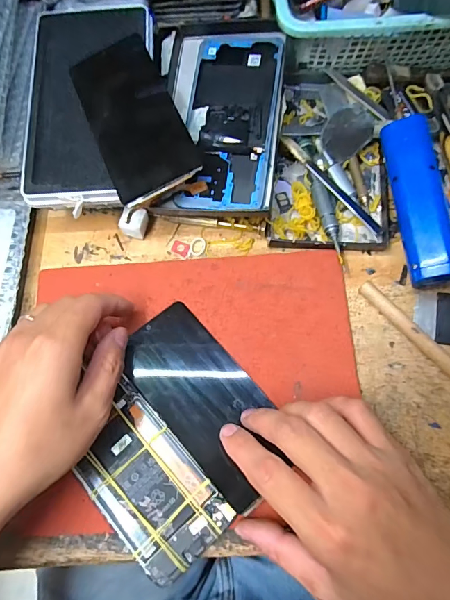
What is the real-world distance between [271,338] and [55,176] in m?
0.21

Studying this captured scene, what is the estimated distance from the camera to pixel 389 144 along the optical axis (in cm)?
31.5

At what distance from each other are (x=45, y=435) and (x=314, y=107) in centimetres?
34.2

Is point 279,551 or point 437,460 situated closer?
point 279,551

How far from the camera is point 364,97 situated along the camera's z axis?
35.4 centimetres

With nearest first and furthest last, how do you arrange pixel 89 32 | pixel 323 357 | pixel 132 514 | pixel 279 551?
1. pixel 279 551
2. pixel 132 514
3. pixel 323 357
4. pixel 89 32

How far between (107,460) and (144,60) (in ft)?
1.01

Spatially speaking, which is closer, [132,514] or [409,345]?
[132,514]

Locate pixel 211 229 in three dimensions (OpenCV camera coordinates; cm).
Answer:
(-1.2, -6.1, 34.9)

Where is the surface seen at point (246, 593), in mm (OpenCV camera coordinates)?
(21, 293, 404)

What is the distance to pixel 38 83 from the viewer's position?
0.33m

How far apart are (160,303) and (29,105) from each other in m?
0.19

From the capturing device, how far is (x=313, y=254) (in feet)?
1.08

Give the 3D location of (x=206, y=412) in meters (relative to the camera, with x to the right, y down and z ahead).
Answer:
(-0.013, 0.082, 0.295)

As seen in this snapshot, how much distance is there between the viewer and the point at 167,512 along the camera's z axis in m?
0.27

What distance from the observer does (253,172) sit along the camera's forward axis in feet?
1.04

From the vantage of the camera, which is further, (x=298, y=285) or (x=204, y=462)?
(x=298, y=285)

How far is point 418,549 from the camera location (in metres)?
0.20

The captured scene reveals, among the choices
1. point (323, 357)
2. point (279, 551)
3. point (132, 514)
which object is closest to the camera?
point (279, 551)

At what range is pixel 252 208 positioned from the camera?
309 millimetres

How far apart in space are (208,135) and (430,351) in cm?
23.7

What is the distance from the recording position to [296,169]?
355 millimetres

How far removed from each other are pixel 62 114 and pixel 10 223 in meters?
0.10
